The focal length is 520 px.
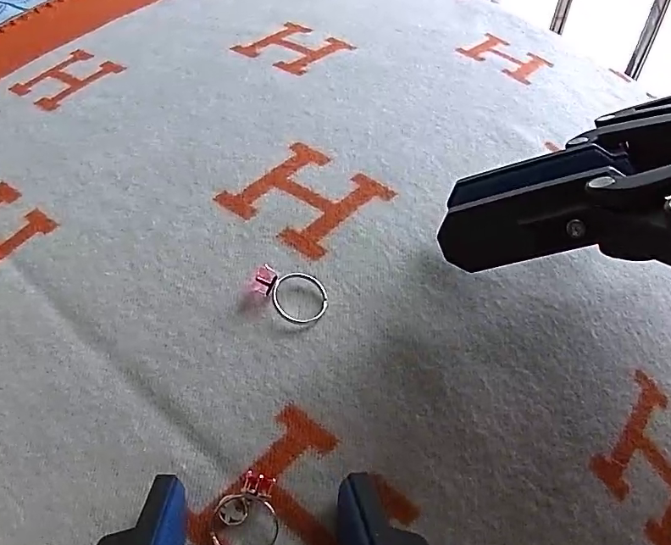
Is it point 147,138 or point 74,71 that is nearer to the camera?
point 147,138

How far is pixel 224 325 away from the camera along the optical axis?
14.8cm

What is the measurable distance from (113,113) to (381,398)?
0.541 feet

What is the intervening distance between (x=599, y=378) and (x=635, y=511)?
0.044 meters

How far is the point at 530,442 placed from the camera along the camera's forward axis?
13.6 cm

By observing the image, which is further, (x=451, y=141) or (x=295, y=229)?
(x=451, y=141)

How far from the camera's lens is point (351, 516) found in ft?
0.330

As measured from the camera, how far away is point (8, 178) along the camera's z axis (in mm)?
179

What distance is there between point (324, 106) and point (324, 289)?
0.099 metres

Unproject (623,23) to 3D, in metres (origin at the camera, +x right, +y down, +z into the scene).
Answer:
(0.384, -0.337, 0.550)

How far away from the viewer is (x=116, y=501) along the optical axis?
0.370 feet

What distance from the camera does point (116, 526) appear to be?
10.9 centimetres

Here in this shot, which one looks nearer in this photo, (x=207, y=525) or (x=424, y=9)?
(x=207, y=525)

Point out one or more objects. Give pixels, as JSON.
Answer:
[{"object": "red-stoned ring", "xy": [246, 526]}]

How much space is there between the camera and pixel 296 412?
0.134 metres

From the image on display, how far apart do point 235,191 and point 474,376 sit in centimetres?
10.2

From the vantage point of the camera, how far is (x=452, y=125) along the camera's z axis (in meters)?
0.221

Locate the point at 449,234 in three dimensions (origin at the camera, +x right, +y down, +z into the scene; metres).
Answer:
(0.032, -0.011, 0.143)
